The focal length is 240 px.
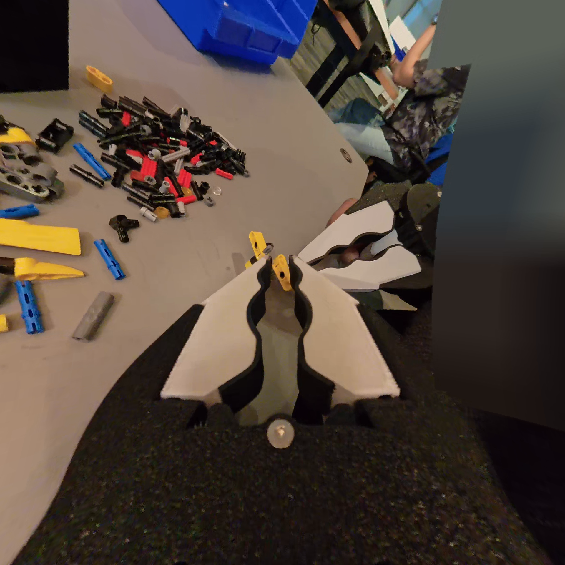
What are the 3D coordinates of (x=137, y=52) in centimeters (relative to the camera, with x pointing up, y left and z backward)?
(20.7, 13.0, -21.3)

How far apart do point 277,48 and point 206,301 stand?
16.89 inches

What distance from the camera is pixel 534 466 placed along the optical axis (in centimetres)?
11.8

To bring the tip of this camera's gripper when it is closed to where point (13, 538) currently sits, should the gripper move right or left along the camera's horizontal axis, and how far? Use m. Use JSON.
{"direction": "left", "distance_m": 0.090}

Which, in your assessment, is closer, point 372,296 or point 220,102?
point 220,102

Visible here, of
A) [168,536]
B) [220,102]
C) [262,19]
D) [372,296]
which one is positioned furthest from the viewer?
[262,19]

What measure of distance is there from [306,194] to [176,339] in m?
0.269

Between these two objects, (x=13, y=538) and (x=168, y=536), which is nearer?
(x=168, y=536)

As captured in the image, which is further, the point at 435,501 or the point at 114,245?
the point at 114,245

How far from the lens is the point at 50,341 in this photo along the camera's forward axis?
0.343 feet

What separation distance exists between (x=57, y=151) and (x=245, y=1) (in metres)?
0.444

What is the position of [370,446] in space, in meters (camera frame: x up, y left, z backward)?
(-0.035, -0.019, -0.050)

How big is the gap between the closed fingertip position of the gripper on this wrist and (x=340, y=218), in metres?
0.064

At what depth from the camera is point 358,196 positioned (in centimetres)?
41.9

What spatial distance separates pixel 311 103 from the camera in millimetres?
463

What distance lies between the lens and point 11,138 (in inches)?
4.73

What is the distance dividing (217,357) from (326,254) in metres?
0.119

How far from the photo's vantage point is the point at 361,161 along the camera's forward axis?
1.685ft

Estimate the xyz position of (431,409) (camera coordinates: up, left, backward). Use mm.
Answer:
(-32, -38, -60)

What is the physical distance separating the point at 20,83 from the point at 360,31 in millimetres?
1577

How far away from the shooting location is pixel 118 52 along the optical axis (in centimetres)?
19.9

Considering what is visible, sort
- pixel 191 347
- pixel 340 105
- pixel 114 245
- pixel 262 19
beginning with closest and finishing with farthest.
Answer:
1. pixel 191 347
2. pixel 114 245
3. pixel 262 19
4. pixel 340 105

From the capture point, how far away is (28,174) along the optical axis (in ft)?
0.382

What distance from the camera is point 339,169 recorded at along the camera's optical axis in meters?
0.410

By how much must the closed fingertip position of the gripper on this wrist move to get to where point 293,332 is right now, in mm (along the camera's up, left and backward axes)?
(-56, -9, -43)

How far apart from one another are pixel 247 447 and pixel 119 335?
0.104 m

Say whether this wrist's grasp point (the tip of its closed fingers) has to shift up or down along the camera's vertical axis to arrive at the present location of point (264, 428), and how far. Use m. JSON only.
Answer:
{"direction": "down", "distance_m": 0.048}
